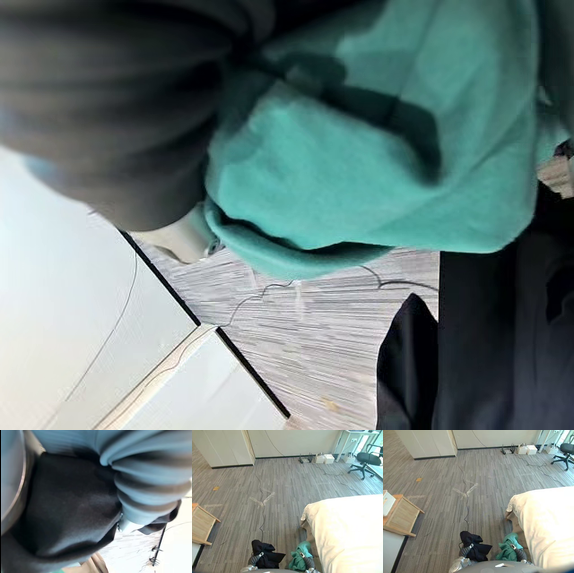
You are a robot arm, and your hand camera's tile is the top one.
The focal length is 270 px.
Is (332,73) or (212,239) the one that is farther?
(212,239)

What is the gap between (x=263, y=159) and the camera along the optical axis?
0.091m

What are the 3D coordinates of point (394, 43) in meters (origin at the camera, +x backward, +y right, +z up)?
(-0.071, 0.030, 0.048)

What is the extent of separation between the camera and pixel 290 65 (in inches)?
3.08

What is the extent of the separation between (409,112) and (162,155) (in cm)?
7.5

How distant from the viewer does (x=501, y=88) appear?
0.221 ft

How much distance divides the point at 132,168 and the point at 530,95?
120 mm

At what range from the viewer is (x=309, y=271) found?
110mm

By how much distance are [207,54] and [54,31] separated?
0.031 meters

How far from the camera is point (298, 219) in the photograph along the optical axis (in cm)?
9.7

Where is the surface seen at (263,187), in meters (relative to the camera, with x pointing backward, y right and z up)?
(-0.095, -0.005, 0.013)

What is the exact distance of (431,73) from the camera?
7.1 centimetres

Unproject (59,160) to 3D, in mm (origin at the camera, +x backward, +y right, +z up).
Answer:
(-79, -65, 19)

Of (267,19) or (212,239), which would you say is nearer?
(267,19)

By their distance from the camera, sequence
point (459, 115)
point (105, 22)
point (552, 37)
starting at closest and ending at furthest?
point (105, 22) → point (459, 115) → point (552, 37)

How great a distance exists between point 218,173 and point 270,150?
23 millimetres

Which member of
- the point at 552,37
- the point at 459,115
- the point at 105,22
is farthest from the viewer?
the point at 552,37

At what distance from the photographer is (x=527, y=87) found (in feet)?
0.236

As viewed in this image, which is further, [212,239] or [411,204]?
[212,239]

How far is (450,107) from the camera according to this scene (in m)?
0.074

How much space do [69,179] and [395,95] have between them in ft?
0.338

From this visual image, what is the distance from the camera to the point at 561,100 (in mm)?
116
